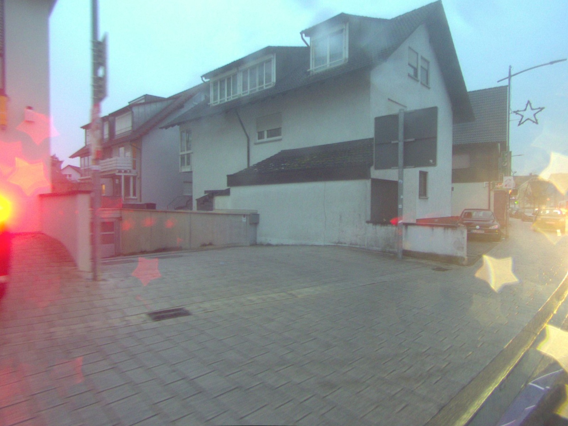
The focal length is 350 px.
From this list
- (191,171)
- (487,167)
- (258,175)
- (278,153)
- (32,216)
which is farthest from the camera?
(487,167)

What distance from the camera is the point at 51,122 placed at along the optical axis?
29.4 ft

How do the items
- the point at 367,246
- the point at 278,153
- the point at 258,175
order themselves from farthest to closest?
the point at 278,153
the point at 258,175
the point at 367,246

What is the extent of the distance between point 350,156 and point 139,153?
19.9 m

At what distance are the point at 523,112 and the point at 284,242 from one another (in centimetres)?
1458

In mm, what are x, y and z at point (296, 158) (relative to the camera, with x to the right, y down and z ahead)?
(475, -2122, 14425)

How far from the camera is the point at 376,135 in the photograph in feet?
34.6

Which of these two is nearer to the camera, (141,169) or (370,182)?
(370,182)

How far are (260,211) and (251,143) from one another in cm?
625

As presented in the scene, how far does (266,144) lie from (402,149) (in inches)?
377

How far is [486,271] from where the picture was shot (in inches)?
340

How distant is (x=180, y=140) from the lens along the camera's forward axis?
23777 millimetres

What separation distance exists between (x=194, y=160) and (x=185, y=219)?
272 inches

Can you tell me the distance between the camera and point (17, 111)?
848 cm

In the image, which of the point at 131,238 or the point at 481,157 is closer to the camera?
the point at 131,238

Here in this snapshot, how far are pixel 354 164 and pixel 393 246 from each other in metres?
2.68

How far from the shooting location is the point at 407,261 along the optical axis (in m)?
9.21

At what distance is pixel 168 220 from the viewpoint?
18.0 metres

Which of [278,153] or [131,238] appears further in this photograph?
[131,238]

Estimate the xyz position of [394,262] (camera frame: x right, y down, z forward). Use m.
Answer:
(2.71, 1.18, 8.93)

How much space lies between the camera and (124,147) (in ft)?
90.2

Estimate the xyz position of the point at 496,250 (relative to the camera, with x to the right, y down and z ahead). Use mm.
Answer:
(7102, 1223, 12450)

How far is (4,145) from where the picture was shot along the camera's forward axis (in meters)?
8.32
